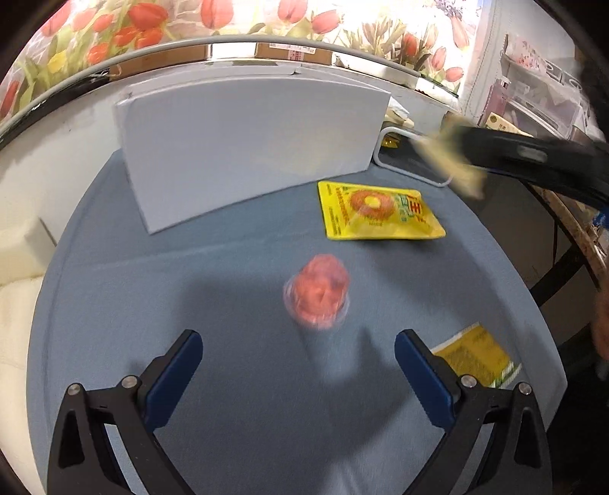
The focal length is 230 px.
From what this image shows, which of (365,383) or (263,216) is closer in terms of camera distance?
(365,383)

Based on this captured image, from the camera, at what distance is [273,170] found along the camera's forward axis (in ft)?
0.705

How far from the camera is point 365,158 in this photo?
28.2 centimetres

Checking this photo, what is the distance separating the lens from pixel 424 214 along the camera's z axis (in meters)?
0.224

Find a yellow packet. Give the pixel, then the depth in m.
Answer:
[380,211], 0.218 m

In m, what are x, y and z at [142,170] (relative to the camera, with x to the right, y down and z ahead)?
(-0.117, -0.069, 0.134)

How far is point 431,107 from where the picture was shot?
0.486m

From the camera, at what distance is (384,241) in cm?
21.1

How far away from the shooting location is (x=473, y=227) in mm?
267

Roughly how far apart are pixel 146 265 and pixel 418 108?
70.6cm

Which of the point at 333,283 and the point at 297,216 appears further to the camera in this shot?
the point at 297,216

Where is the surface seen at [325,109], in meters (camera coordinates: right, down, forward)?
(0.024, -0.149, 0.190)

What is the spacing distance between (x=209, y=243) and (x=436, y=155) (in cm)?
17.0

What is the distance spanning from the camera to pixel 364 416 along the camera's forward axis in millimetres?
114

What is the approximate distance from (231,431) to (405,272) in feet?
0.588

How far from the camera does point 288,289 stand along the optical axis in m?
0.164

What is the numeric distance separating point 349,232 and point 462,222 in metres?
0.196

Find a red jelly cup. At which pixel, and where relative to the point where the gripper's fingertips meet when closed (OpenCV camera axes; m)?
(318,295), offset (0.011, -0.015, 0.015)

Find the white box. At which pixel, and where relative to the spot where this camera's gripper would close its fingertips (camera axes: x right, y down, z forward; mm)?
[251, 148], offset (-42, -134, 51)

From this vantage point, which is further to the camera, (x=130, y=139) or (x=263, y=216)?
(x=263, y=216)
